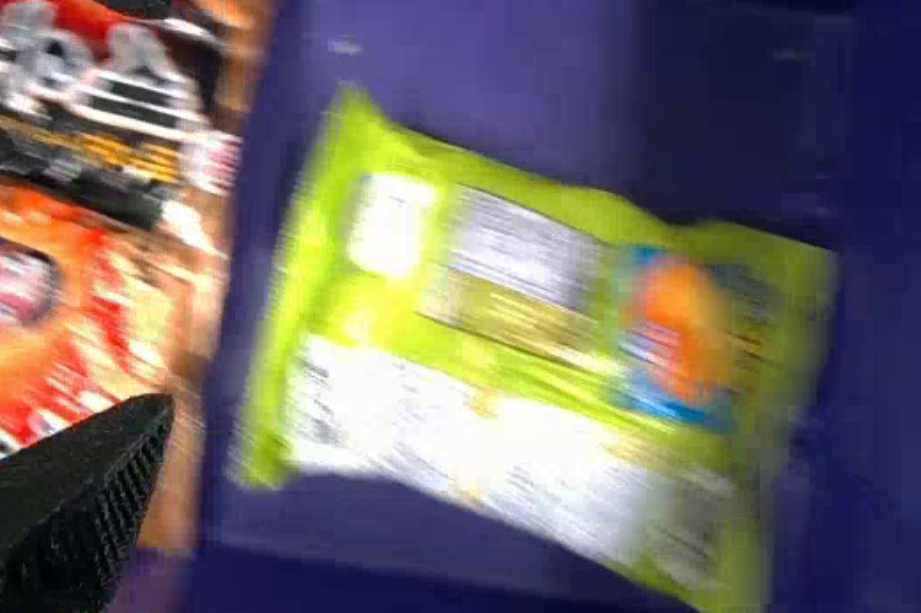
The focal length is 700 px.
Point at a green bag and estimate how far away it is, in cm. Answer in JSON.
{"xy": [493, 339], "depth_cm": 28.1}
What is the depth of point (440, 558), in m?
0.328
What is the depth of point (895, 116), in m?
0.300
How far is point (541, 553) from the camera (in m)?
0.330
